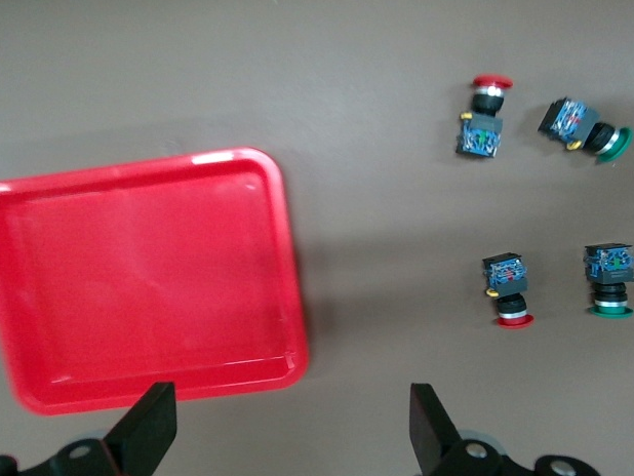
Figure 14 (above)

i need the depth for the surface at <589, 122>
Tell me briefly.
Estimated at 16 in.
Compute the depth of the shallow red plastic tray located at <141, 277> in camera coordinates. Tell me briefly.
Looks like 18 in.
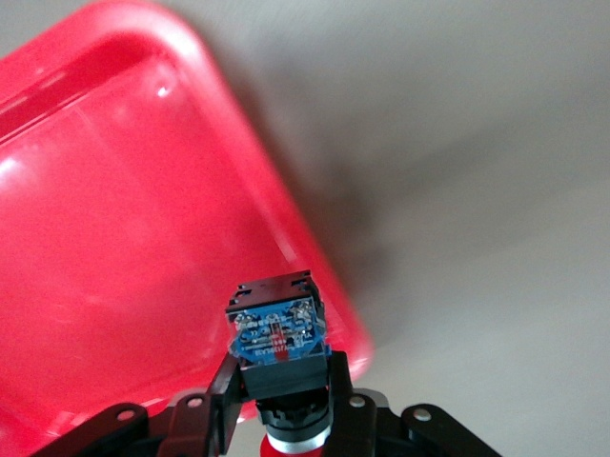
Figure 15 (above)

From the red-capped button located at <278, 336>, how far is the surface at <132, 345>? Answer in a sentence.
I'd say 8 in.
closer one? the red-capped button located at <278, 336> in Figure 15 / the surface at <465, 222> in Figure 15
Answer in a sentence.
The nearer one is the red-capped button located at <278, 336> in Figure 15.
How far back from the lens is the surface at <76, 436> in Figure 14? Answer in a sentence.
The depth is 19 in.
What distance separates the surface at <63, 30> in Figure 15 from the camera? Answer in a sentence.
Its depth is about 6 in.
